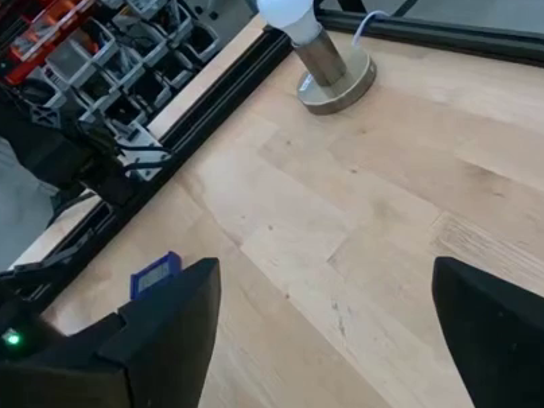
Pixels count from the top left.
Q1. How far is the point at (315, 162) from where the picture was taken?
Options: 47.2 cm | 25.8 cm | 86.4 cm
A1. 47.2 cm

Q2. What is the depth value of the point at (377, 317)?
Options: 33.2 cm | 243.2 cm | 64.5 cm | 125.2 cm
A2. 33.2 cm

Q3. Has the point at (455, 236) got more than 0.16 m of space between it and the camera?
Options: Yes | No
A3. Yes

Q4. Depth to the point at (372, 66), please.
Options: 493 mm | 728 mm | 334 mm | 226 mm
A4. 493 mm

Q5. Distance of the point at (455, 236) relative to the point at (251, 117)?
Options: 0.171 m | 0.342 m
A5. 0.342 m

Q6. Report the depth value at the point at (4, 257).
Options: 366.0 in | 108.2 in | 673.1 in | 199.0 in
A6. 108.2 in

